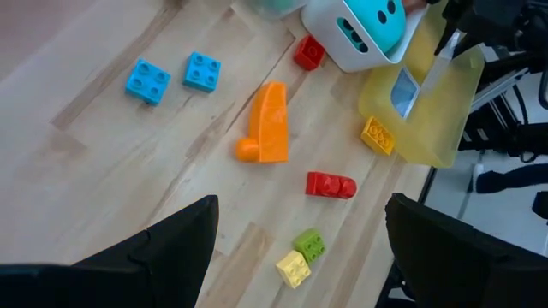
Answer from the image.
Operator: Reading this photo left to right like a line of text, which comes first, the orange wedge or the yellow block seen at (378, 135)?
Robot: The orange wedge
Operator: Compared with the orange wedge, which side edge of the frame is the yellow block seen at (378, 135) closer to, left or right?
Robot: Right
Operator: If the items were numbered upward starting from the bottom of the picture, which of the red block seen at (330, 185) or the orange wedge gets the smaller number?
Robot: The red block
